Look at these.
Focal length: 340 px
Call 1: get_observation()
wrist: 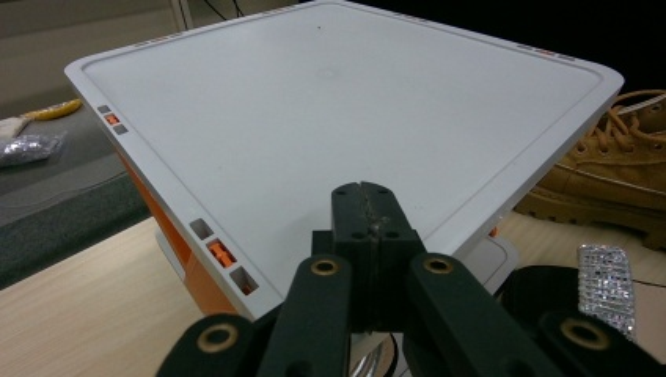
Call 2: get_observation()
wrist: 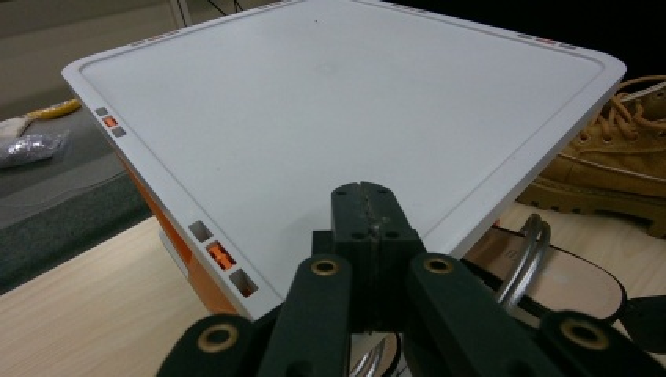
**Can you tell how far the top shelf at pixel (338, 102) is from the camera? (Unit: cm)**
17.6 centimetres

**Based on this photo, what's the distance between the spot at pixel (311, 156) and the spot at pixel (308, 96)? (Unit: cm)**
5.9 centimetres

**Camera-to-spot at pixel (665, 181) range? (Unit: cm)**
27.5 centimetres

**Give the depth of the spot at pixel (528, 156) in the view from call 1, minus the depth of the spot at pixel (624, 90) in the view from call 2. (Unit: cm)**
-19.1 centimetres

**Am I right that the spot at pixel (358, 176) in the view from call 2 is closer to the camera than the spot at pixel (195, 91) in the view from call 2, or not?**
yes

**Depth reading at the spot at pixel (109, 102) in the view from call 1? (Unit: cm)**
17.7 centimetres

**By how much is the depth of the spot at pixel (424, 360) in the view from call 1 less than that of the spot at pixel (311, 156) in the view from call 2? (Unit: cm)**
6.9 centimetres

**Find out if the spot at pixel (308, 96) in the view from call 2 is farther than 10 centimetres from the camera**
yes

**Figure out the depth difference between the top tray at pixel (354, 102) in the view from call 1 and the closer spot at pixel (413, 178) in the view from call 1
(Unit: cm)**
5.9 centimetres

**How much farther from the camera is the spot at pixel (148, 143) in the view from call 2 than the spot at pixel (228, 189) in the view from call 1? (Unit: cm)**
2.5 centimetres

